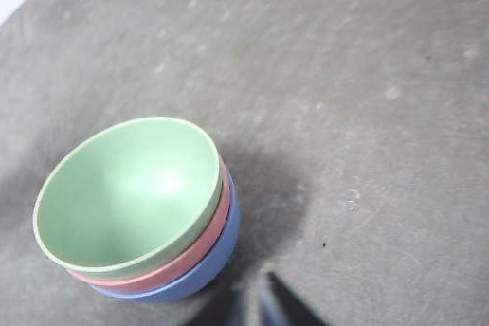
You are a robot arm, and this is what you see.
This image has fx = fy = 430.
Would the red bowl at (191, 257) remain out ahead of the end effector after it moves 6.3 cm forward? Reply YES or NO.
YES.
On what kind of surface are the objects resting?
They are resting on a flat, grey surface with faint marks.
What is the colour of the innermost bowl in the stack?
The innermost bowl is light green.
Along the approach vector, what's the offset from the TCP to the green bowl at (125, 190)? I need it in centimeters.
26.5 cm more.
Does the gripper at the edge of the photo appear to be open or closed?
Apparently closed or nearly closed.
